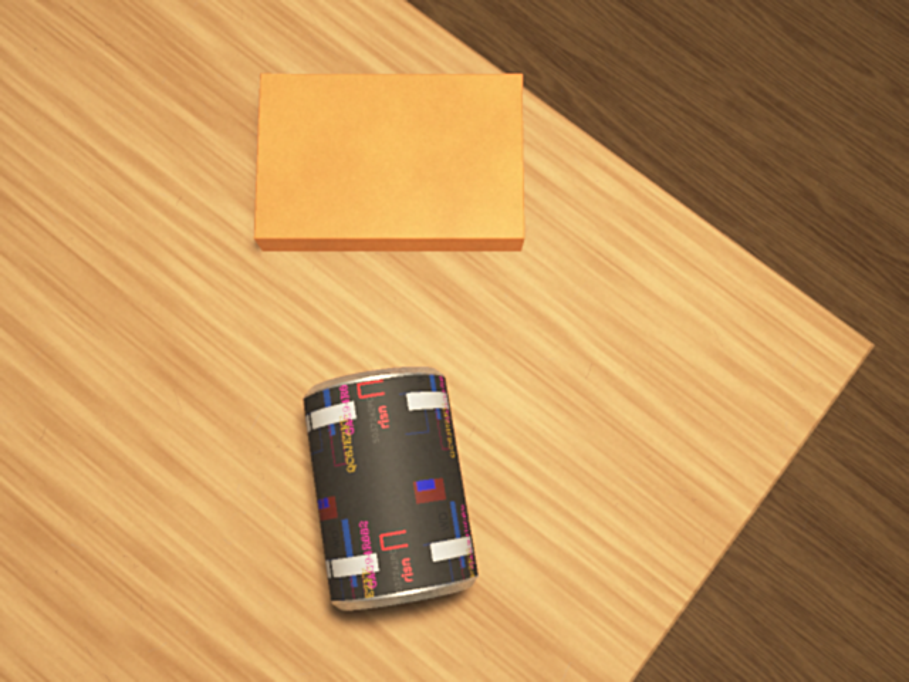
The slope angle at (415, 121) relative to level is 0°.
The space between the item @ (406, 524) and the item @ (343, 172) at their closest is 7.4 centimetres.
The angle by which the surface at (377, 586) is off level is 17°.
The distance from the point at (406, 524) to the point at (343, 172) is 19.9 centimetres.
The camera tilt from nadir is 11°.
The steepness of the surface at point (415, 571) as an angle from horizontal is 12°.
